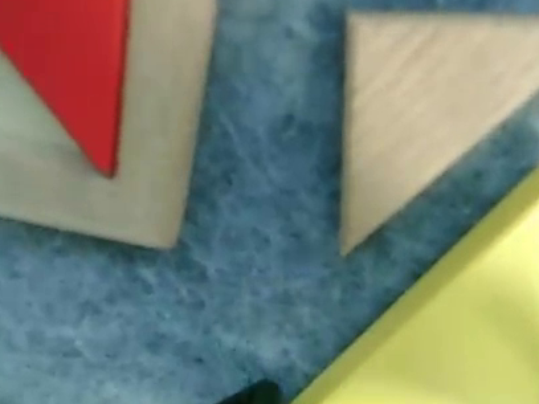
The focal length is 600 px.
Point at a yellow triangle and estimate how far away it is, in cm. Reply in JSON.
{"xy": [458, 394], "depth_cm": 10.4}
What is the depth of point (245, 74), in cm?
8.7
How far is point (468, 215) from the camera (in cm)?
9.8
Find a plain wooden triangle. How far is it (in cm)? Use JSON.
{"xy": [432, 89], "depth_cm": 7.9}
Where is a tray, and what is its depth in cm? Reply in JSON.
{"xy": [162, 142], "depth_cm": 8.3}
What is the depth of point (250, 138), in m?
0.091
